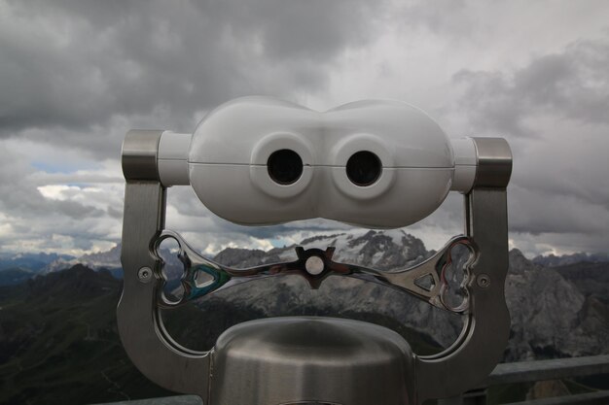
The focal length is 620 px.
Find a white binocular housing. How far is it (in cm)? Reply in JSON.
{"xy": [317, 161], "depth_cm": 54.3}
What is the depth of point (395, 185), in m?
0.546
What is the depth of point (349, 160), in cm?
54.7
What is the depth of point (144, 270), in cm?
60.2
